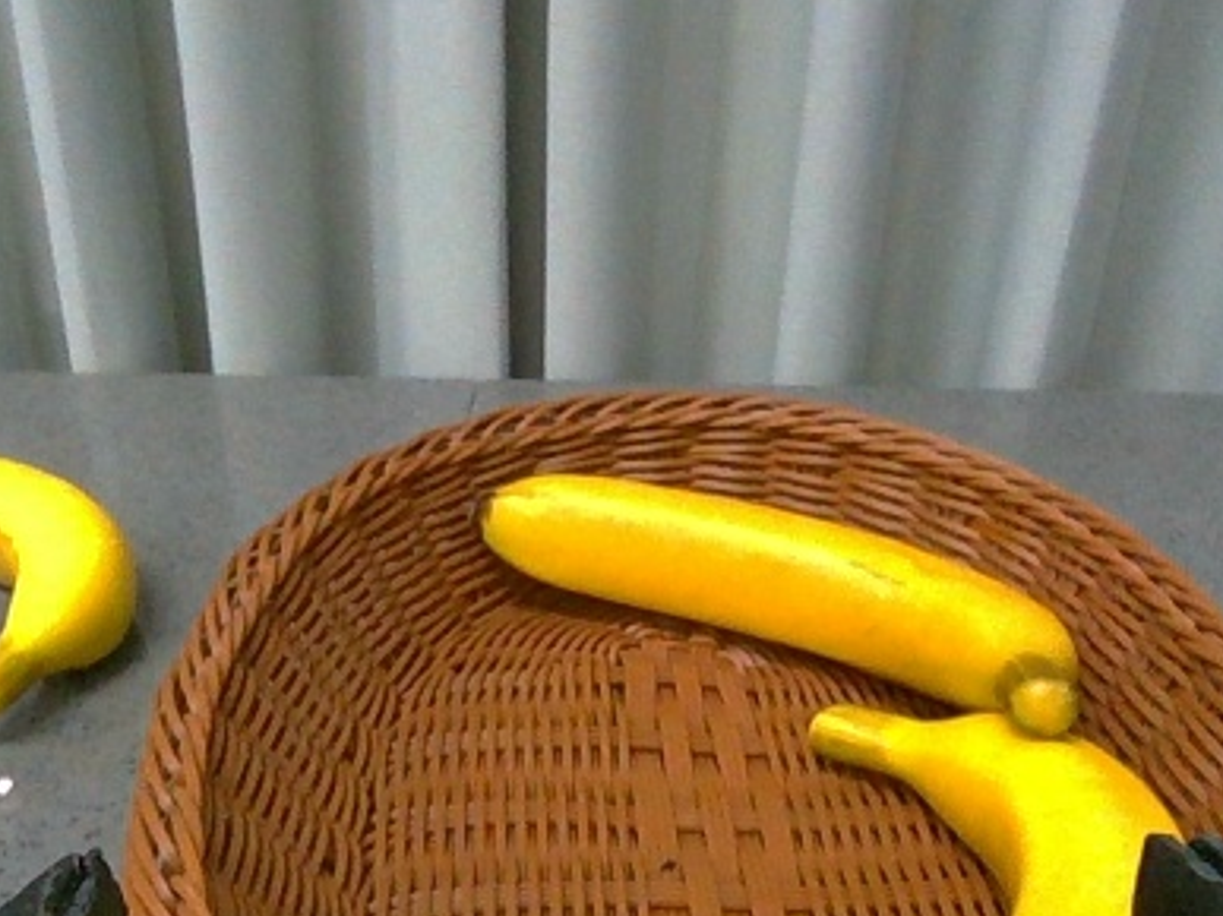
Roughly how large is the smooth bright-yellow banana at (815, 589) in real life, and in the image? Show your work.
Actual size ~ 18.1 cm
Opposite edges: (496, 490), (1075, 670)
Size in the image = sqrt((1075 - 496)**2 + (670 - 490)**2) = 606 px
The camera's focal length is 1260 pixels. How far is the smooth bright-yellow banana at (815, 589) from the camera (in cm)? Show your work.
Depth = focal length * actual size / size in the image = 1260 * 18.1 / 606 = 37.6 cm
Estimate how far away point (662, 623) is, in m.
0.413
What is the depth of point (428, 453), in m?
0.404
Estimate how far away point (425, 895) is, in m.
0.309
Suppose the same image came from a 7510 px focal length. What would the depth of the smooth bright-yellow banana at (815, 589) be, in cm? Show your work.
Depth = focal length * actual size / size in the image = 7510 * 18.1 / 606 = 224.3 cm
